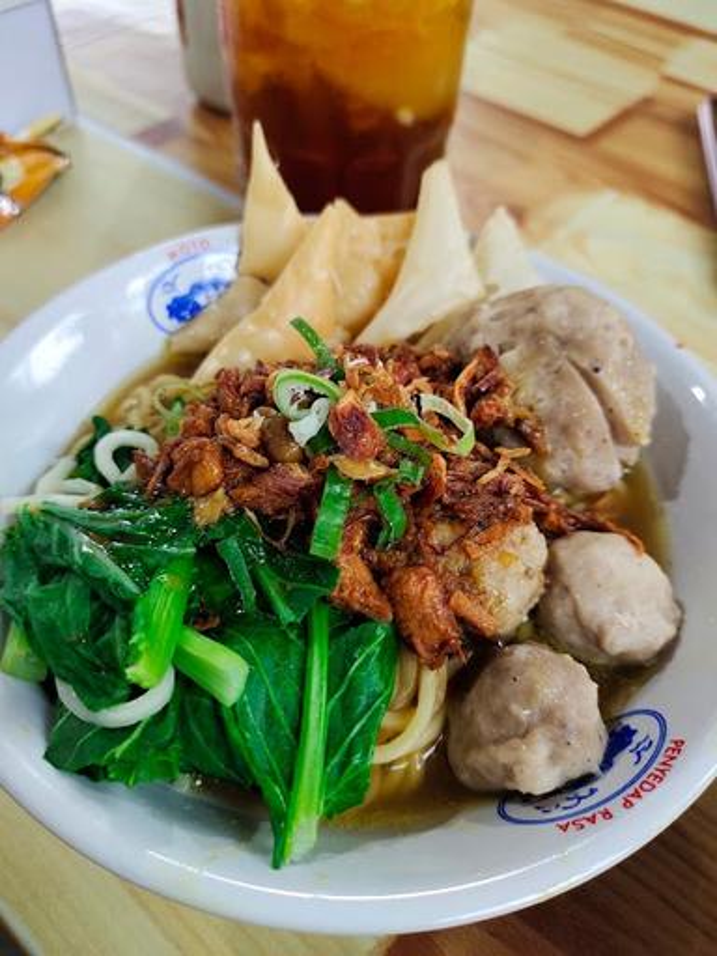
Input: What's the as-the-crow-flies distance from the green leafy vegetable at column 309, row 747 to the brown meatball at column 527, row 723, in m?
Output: ~0.051 metres
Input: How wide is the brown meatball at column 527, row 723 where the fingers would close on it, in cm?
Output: ~3.9 centimetres
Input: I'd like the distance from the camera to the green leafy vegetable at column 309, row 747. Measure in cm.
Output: ~31.0 centimetres
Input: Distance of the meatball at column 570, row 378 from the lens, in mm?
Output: ~354 millimetres
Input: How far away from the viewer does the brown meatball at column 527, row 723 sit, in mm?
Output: ~311 millimetres
